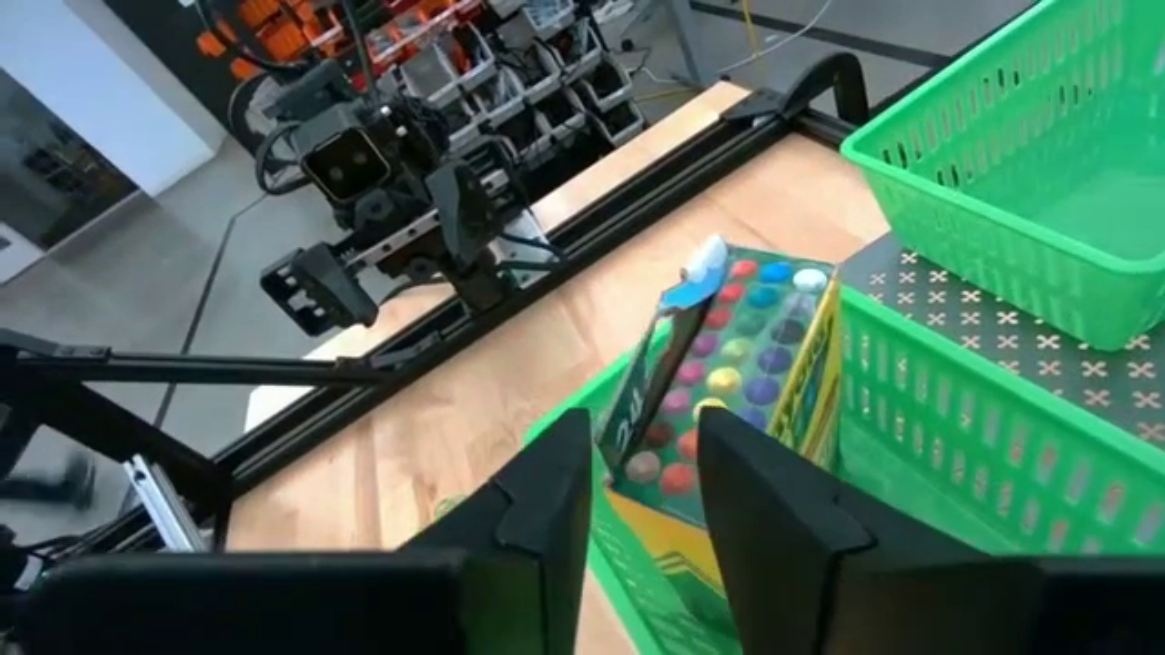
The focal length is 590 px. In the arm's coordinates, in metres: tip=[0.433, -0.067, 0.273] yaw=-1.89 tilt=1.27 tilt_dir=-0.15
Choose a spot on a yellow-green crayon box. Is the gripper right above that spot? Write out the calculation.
Yellow-green crayon box: pixel (747, 361)
Where the gripper would land: (658, 453)
Gap right in the image ≈ 0.020 m
Gap up in the image ≈ 0.018 m
Image right, in the arm's axes = (cos(yaw), sin(yaw)) = (cos(-1.89), sin(-1.89)) = (-0.314, -0.949)
Image up, in the arm's axes = (-sin(yaw), cos(yaw)) = (0.949, -0.314)
Move = gap right × image right + gap up × image up = 0.020 × (-0.314, -0.949) + 0.018 × (0.949, -0.314) = (0.011, -0.025) m
Goal = tip + move = (0.433, -0.067) + (0.011, -0.025) = (0.444, -0.092) m
Distance to move = √(0.011² + (-0.025)²) = 0.027 m
Lined up (within 0.02 m)? 0.027 ≥ 0.02, so no
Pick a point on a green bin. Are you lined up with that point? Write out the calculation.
Green bin: pixel (1009, 161)
Where the gripper would land: (658, 453)
Gap right in the image ≈ 0.141 m
Gap up in the image ≈ 0.167 m
Image right, in the arm's axes = (cos(yaw), sin(yaw)) = (cos(-1.89), sin(-1.89)) = (-0.314, -0.949)
Image up, in the arm's axes = (-sin(yaw), cos(yaw)) = (0.949, -0.314)
Move = gap right × image right + gap up × image up = 0.141 × (-0.314, -0.949) + 0.167 × (0.949, -0.314) = (0.114, -0.186) m
Goal = tip + move = (0.433, -0.067) + (0.114, -0.186) = (0.547, -0.253) m
Distance to move = √(0.114² + (-0.186)²) = 0.218 m
Lined up (within 0.02 m)? 0.218 ≥ 0.02, so no
